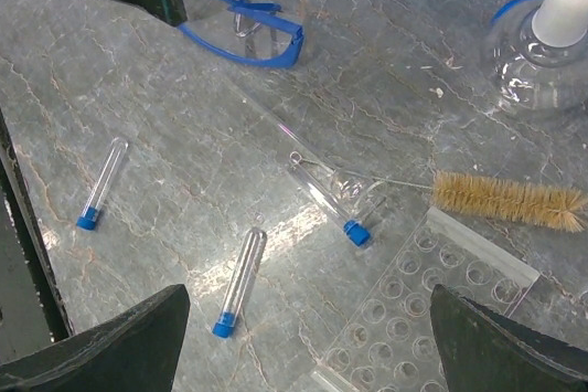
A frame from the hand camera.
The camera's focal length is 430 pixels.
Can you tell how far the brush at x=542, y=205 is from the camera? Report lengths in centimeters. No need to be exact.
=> About 27 cm
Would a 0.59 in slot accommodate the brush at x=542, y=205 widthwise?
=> No
